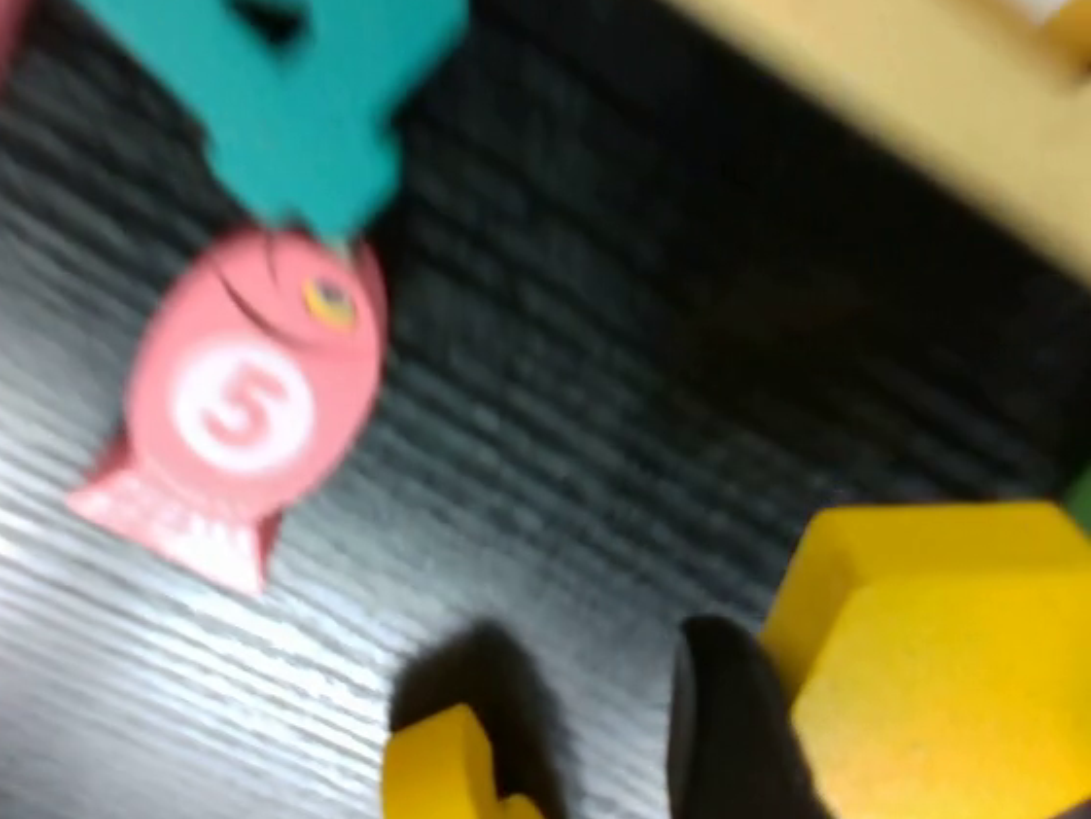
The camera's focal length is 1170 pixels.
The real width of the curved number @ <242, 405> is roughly 1.5 centimetres.
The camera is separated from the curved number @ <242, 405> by 12.2 centimetres.
